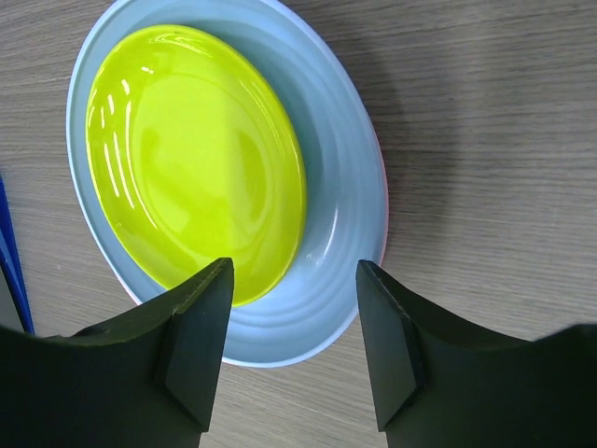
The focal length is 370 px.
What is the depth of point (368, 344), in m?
0.126
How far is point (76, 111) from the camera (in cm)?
20.8
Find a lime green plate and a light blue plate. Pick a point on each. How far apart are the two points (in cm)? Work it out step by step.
Lime green plate: pixel (193, 153), depth ≈ 19.8 cm
Light blue plate: pixel (281, 330), depth ≈ 20.8 cm
Offset across the image ≈ 11.0 cm
Depth offset = 20.8 - 19.8 = 1.0 cm
Straight-line distance = sqrt(offset across the image^2 + depth offset^2) = sqrt(11.0^2 + 1.0^2) = 11.0 cm
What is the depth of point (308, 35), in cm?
13.3
